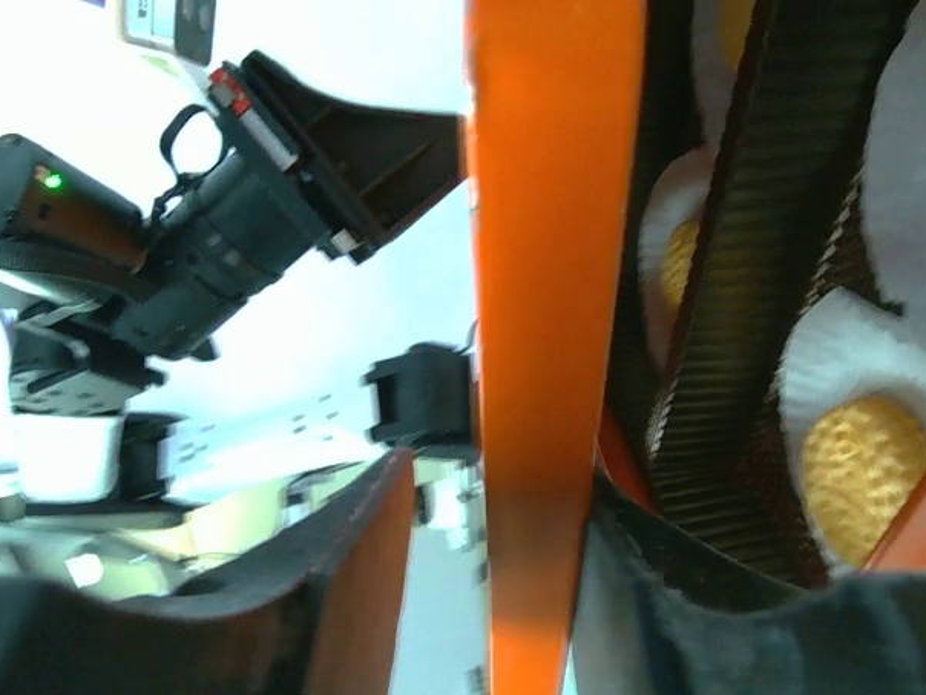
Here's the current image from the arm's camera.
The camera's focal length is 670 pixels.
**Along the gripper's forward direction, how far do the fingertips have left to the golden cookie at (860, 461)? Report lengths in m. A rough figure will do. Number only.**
0.02

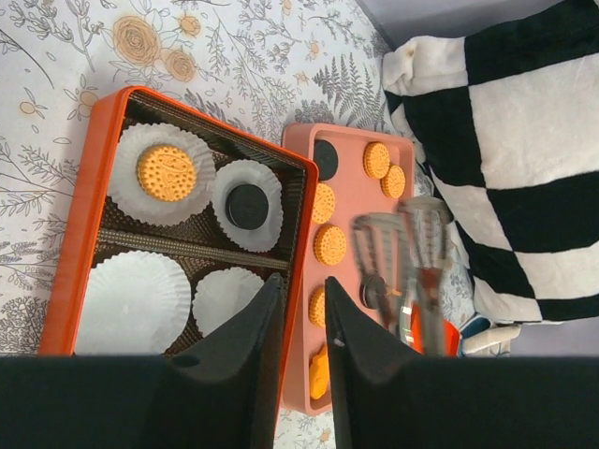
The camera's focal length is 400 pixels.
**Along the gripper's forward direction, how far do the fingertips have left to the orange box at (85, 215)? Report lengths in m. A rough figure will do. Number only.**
0.10

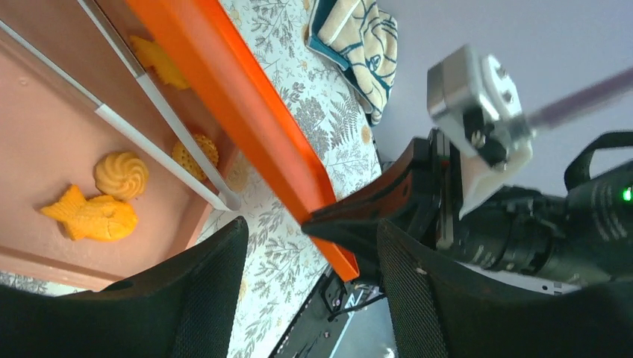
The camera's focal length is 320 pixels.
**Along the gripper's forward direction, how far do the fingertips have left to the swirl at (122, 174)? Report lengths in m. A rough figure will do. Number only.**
0.09

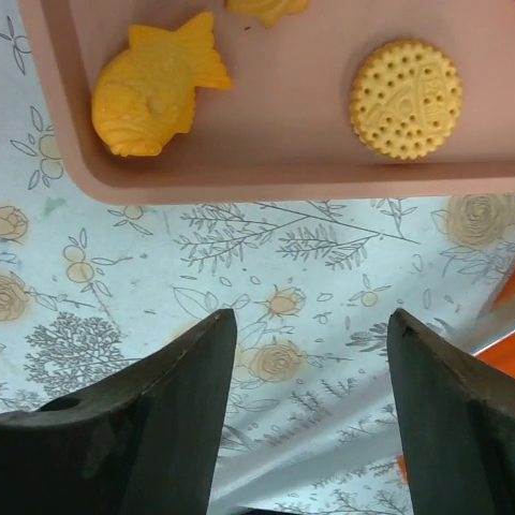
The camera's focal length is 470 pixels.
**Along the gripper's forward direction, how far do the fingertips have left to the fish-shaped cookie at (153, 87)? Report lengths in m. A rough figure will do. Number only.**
0.08

